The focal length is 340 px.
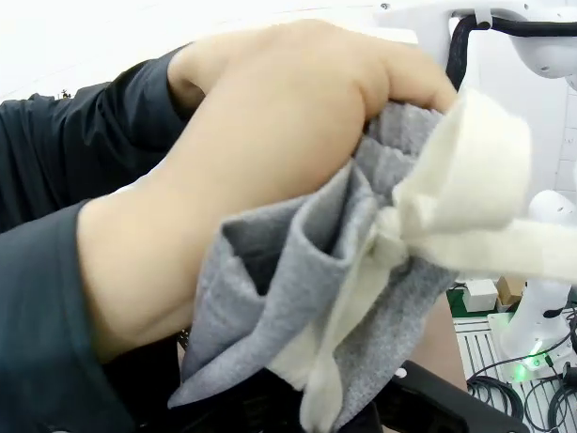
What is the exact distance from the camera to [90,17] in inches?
58.29

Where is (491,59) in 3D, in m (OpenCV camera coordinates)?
(0.954, -0.736, 1.270)

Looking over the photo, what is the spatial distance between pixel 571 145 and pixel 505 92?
0.538 m

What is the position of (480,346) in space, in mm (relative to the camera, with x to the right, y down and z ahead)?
(471, 316, 696)

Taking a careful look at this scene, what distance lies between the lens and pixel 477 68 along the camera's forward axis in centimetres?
131.0

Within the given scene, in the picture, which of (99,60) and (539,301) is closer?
(539,301)

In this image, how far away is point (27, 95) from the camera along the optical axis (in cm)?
178.2

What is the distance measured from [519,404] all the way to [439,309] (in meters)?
0.299

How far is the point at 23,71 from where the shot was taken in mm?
1693

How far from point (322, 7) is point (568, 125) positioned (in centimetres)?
140.8

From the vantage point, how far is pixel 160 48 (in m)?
1.548

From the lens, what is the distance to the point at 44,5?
56.77 inches

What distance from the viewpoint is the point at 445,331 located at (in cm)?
60.6

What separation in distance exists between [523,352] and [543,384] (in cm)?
10.4

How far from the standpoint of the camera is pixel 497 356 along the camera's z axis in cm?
64.8

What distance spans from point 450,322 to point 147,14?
187.5cm

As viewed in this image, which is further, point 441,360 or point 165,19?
point 165,19

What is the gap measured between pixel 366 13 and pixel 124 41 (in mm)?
1280

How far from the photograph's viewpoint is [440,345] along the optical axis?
1.898 ft

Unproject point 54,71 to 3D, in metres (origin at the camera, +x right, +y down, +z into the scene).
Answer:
(-1.508, -0.937, 1.675)

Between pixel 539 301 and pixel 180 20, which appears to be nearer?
pixel 539 301
